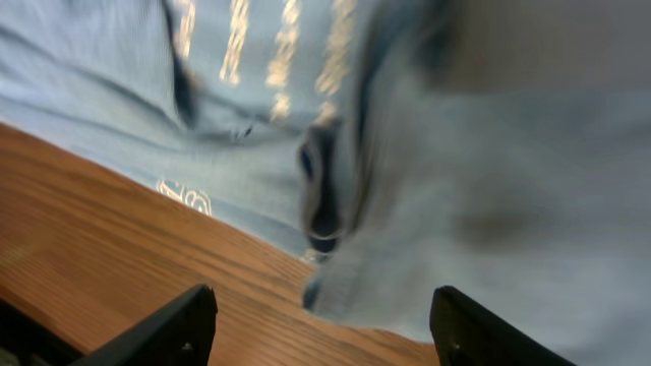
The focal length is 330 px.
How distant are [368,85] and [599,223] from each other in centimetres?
9.8

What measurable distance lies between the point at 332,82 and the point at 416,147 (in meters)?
0.04

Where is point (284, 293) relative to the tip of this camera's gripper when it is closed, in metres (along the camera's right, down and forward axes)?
(-0.022, 0.029, 0.094)

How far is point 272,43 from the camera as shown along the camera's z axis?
0.408 feet

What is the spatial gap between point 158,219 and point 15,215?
142 mm

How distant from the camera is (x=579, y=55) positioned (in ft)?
0.35

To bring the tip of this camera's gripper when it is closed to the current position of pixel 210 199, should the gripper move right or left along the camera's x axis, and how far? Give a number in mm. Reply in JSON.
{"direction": "left", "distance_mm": 56}

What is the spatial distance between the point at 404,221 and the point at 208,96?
0.10 metres

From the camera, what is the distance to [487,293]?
0.14m

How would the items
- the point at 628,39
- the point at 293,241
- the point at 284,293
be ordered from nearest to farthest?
the point at 628,39 → the point at 293,241 → the point at 284,293

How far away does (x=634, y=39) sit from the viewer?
10.1 centimetres

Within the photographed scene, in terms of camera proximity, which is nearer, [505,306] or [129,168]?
[505,306]

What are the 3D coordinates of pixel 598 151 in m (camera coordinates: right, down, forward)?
(0.094, -0.010, 0.112)

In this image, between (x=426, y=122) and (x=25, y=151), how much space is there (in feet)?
0.83

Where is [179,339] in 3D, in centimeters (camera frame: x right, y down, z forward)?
(-3.2, 3.5, 7.3)

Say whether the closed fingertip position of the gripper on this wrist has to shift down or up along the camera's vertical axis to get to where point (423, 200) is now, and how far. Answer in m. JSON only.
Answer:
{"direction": "up", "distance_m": 0.027}

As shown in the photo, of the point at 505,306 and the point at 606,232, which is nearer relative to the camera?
the point at 606,232

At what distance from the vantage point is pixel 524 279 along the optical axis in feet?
0.44

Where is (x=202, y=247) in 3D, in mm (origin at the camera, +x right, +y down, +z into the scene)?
(-71, 39, 196)

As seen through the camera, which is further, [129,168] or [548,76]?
[129,168]

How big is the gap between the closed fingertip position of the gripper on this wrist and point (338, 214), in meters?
0.04

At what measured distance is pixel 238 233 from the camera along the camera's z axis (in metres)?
0.18

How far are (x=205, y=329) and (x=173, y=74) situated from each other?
96 millimetres

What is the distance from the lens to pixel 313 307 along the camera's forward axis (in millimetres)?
139

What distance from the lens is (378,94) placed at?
0.12 meters

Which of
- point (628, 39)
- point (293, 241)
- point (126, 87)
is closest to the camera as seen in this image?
point (628, 39)

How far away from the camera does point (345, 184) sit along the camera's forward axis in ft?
0.43
